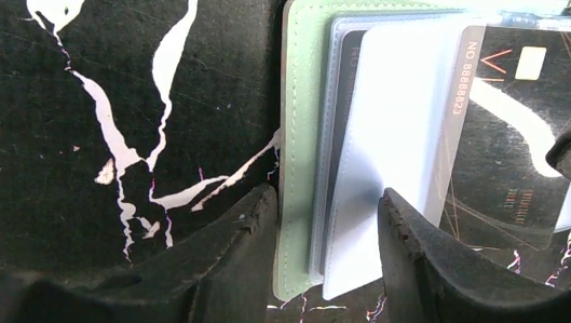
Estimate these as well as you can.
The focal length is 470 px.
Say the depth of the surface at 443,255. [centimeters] Around 8.7 centimeters.
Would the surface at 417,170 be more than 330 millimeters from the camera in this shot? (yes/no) No.
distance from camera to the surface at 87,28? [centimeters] Around 11.3 centimeters.
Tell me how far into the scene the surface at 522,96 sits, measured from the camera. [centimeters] Around 14.9 centimeters.
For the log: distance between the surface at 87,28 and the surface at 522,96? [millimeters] Around 131 millimeters.
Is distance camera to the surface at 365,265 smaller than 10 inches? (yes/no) Yes.
